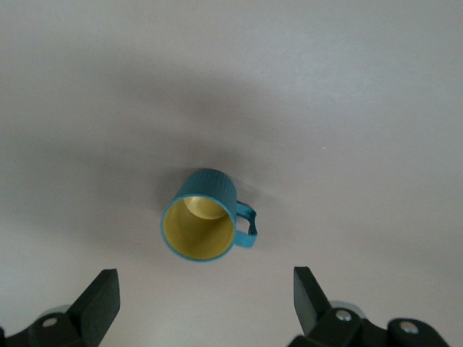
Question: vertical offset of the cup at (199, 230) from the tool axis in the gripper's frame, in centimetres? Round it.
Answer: 5 cm down

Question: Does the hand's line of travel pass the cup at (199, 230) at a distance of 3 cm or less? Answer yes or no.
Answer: no

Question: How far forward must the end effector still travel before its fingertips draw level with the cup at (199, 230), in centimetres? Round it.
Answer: about 21 cm

